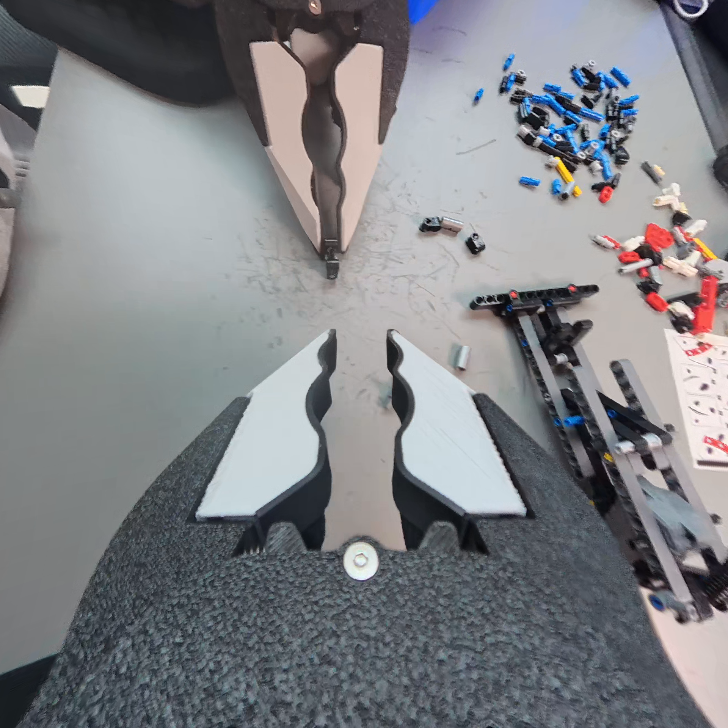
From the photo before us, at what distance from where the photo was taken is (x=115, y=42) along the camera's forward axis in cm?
20.5

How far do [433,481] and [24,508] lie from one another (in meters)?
0.206

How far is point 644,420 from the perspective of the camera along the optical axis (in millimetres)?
171

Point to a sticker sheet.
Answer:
[701, 397]

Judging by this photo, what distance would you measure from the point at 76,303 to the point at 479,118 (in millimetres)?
336

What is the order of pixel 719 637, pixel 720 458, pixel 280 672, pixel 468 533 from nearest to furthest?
pixel 280 672, pixel 468 533, pixel 719 637, pixel 720 458

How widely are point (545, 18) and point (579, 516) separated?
1.598 ft

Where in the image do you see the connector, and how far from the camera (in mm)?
[331, 262], 201 mm

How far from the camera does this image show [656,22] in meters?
0.348

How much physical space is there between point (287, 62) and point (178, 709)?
8.84 inches

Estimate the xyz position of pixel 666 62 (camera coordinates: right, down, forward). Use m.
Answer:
(0.330, -0.329, 0.333)

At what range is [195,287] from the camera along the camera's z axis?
19.2 cm

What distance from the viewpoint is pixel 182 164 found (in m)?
0.211

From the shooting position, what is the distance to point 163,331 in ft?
0.598

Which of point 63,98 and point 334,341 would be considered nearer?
point 334,341

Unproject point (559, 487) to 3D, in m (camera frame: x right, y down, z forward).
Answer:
(0.044, 0.028, 0.068)

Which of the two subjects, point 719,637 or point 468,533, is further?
point 719,637

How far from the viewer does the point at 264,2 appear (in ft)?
0.454

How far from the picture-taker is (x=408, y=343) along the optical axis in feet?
0.400
